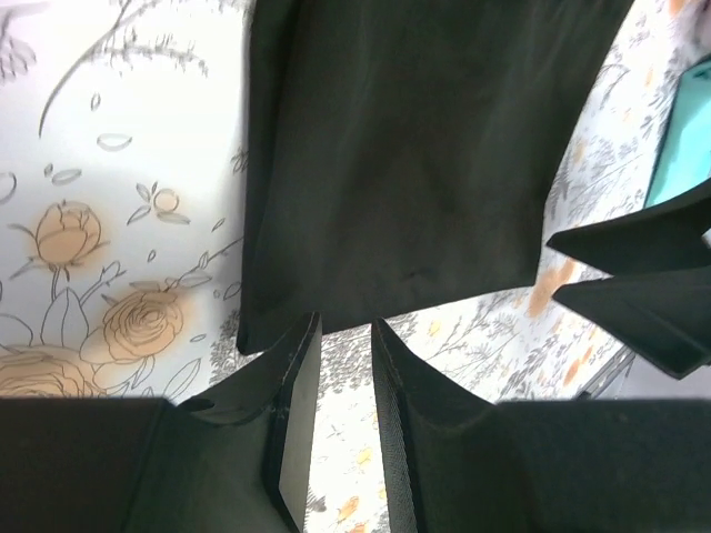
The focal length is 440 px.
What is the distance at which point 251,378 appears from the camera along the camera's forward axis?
0.09 metres

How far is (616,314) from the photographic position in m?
0.25

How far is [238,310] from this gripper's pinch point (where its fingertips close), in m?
0.05

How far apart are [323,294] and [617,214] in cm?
38.7

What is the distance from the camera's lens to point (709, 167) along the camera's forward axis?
1.573 ft

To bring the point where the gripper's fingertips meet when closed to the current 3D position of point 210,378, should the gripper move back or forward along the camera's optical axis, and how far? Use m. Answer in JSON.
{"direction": "forward", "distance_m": 0.028}

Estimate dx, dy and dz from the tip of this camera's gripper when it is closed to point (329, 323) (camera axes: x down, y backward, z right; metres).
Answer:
(0.005, -0.041, -0.006)

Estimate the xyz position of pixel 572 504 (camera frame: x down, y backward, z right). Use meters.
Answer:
(0.016, -0.029, 0.015)

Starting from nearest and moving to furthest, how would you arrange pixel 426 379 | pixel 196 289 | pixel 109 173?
pixel 426 379 < pixel 109 173 < pixel 196 289

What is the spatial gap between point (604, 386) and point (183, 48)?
30.64 inches

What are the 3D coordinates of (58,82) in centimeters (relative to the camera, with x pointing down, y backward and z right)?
(-4.8, -11.1, -7.4)

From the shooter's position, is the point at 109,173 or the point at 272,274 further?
the point at 272,274

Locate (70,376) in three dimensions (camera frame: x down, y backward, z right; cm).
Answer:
(3.4, -14.0, -9.0)

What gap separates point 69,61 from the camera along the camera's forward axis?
0.11 meters

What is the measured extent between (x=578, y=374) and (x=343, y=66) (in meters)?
0.55

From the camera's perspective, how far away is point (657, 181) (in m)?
0.47

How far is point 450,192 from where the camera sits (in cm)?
20.9

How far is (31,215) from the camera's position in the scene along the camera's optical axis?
117 millimetres

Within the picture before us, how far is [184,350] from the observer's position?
164mm

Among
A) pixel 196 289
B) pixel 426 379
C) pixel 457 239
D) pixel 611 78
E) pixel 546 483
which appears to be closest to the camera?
pixel 546 483

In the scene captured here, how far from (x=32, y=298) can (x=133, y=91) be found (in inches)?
2.61

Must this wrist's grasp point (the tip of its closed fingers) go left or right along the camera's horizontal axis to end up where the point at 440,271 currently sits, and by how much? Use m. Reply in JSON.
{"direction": "right", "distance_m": 0.049}

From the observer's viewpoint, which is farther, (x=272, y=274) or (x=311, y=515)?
(x=311, y=515)

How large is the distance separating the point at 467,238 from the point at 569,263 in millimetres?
219

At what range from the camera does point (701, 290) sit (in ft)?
0.73

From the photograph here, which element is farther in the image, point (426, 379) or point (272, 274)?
point (272, 274)

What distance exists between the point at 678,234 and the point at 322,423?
0.830ft
